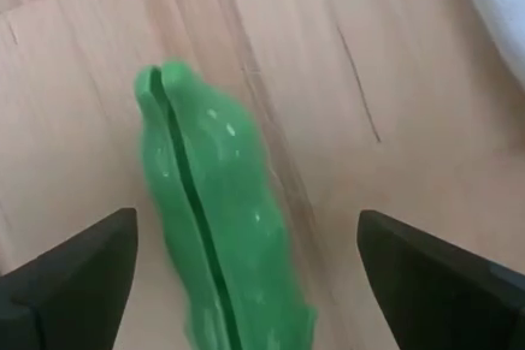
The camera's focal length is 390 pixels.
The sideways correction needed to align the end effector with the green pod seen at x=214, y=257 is one centimetre left.
